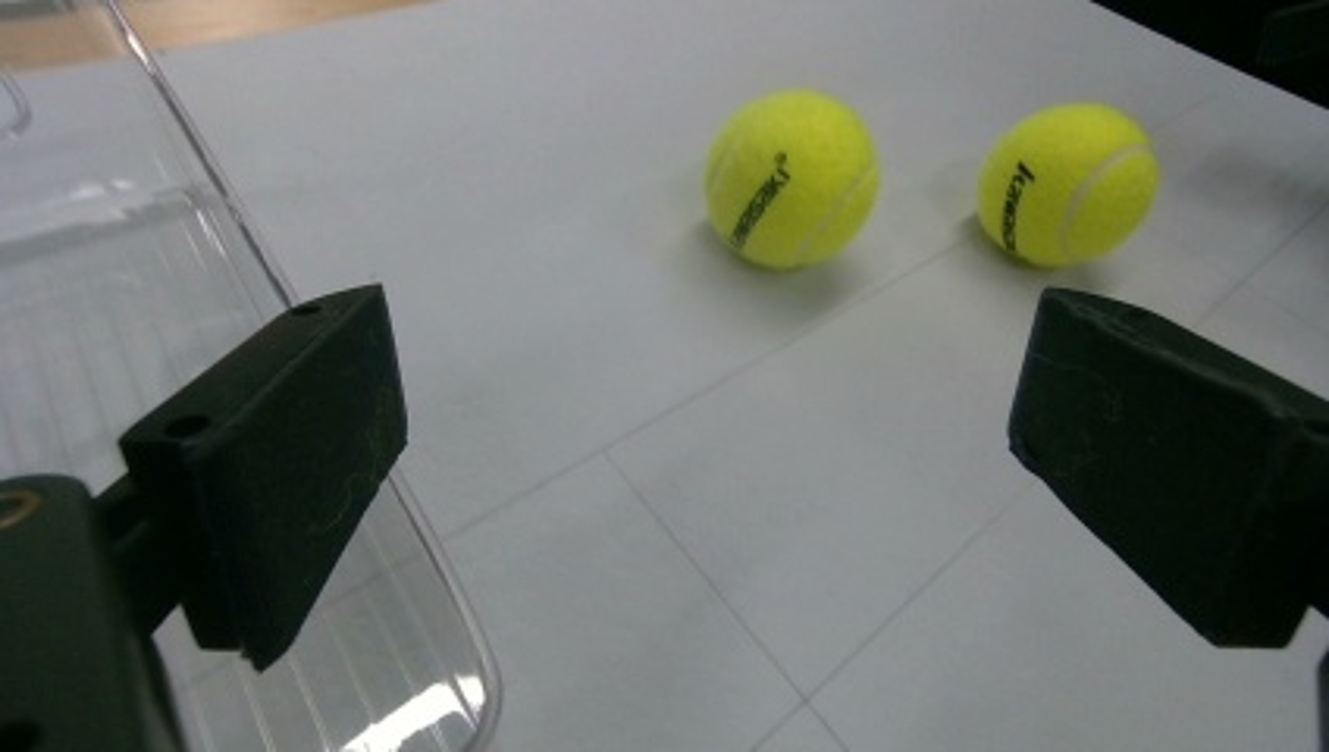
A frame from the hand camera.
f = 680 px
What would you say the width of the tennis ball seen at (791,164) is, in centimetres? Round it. 6
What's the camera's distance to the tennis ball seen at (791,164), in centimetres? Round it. 23
